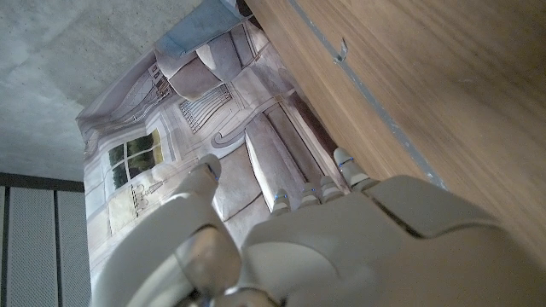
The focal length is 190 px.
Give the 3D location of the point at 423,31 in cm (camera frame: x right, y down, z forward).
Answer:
(11.0, -8.3, 13.5)

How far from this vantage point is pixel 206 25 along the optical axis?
2.559 feet

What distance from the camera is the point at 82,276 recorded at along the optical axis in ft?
3.573

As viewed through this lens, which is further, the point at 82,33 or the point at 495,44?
the point at 82,33

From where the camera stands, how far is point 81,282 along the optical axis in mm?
1074

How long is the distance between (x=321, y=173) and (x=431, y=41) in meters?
0.369

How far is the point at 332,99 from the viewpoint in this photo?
0.373 metres

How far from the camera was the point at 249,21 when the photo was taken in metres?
0.712

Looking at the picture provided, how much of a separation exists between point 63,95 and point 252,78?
0.957m

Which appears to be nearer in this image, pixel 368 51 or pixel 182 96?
pixel 368 51

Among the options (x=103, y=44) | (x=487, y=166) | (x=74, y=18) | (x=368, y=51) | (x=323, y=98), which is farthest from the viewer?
(x=103, y=44)

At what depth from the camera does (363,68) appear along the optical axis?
22.6 cm

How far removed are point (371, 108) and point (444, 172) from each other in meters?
0.107

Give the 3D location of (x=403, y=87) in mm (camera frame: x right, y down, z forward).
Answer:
(128, -62, 181)

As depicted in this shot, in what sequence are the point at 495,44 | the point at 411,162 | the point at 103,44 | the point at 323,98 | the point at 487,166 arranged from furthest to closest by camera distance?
the point at 103,44, the point at 323,98, the point at 411,162, the point at 487,166, the point at 495,44

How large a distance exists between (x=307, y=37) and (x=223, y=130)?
0.379m

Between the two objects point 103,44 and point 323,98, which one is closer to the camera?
point 323,98

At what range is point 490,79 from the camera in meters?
0.112

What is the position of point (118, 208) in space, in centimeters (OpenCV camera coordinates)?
(-48.2, 14.7, 60.7)

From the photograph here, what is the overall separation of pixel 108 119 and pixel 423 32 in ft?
3.575

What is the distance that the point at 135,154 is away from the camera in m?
0.678

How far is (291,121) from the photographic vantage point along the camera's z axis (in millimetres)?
547

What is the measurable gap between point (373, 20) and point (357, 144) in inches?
8.90
